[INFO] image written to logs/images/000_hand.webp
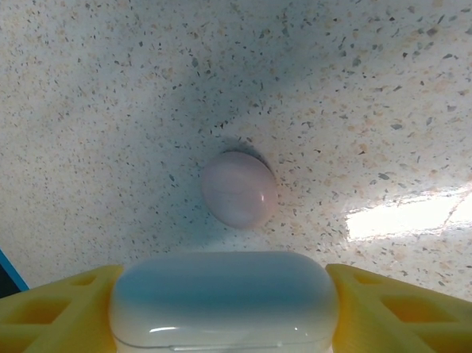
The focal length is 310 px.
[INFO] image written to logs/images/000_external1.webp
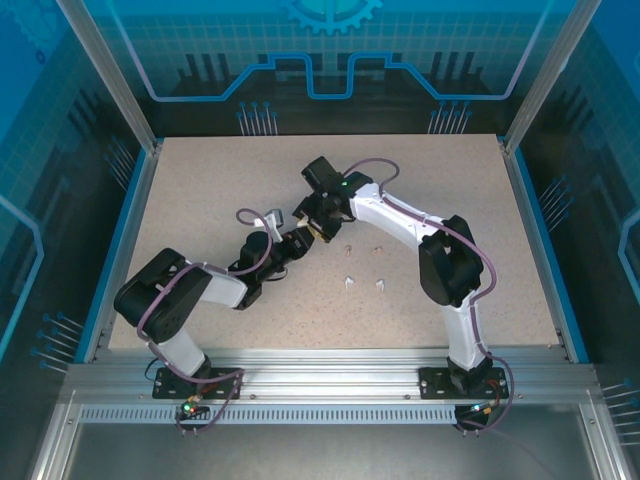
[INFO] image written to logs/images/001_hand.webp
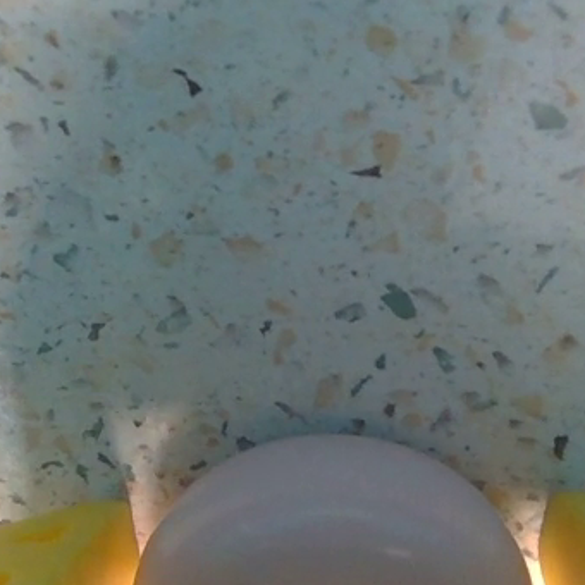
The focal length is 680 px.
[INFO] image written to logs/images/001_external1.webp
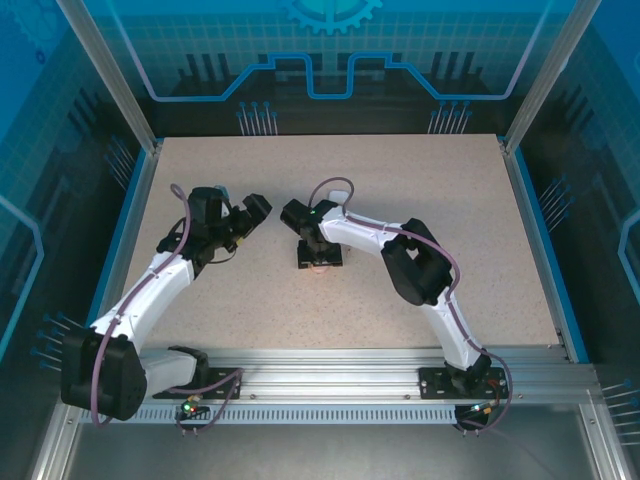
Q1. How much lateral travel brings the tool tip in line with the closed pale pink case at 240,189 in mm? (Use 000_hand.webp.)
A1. 10 mm to the right

